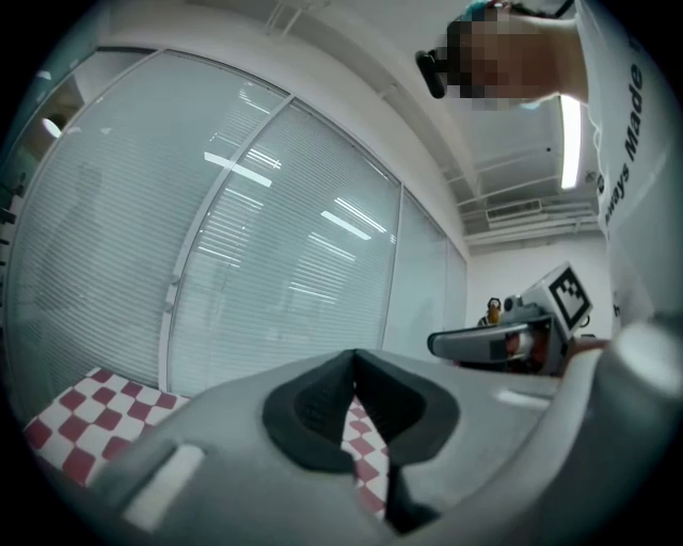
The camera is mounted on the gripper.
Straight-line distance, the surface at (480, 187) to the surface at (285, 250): 113 inches.
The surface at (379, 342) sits 38 inches from the camera.
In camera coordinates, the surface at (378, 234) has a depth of 41 inches.
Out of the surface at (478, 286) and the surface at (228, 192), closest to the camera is the surface at (228, 192).
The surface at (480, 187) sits 74 inches from the camera.
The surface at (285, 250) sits 26 inches from the camera.
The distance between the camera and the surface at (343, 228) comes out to 34 inches.
